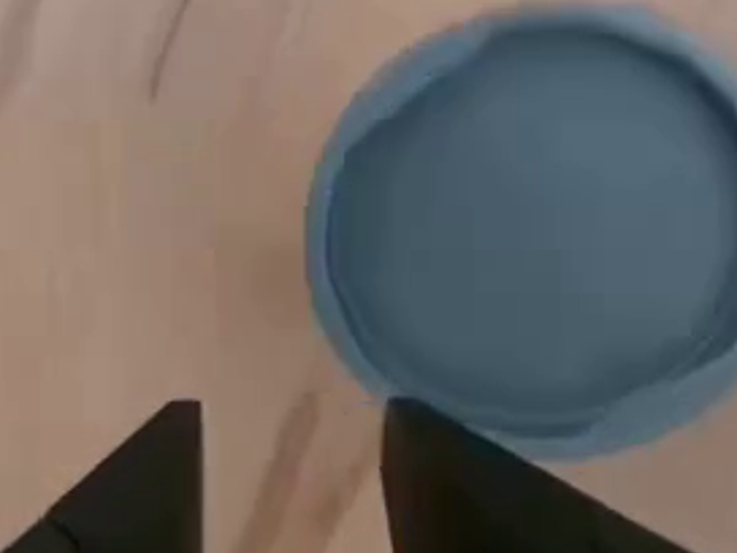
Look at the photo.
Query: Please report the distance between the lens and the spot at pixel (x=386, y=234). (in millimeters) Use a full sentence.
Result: Relative to the camera, the spot at pixel (x=386, y=234) sits at a depth of 125 millimetres.
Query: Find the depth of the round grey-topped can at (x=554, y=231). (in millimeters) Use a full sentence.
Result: Looking through the camera, the round grey-topped can at (x=554, y=231) is about 123 millimetres away.
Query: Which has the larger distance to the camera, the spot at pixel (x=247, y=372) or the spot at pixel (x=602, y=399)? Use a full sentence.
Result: For the spot at pixel (x=247, y=372) versus the spot at pixel (x=602, y=399), the deeper object is the spot at pixel (x=247, y=372).
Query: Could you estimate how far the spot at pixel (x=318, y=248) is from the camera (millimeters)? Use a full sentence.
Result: Seen from the camera, the spot at pixel (x=318, y=248) lies at a depth of 124 millimetres.
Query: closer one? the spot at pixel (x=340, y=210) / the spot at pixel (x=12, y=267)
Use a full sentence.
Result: In the comparison between the spot at pixel (x=340, y=210) and the spot at pixel (x=12, y=267), the closer to the camera is the spot at pixel (x=340, y=210).
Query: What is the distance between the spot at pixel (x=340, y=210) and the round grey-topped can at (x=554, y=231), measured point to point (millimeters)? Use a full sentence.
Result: The distance separating the spot at pixel (x=340, y=210) and the round grey-topped can at (x=554, y=231) is roughly 29 millimetres.
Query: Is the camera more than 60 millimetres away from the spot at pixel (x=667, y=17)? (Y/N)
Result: Y
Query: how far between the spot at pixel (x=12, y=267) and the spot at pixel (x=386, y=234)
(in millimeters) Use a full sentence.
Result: As the crow flies, the spot at pixel (x=12, y=267) to the spot at pixel (x=386, y=234) is 81 millimetres.
